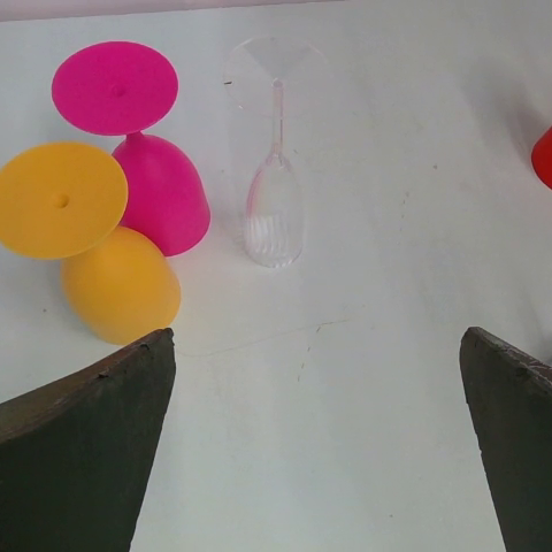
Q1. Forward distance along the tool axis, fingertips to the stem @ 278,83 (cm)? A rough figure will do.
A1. Around 18 cm to go.

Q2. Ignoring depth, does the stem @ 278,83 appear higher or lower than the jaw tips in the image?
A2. The stem @ 278,83 is higher in the image.

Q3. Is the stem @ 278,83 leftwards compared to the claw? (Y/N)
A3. Y

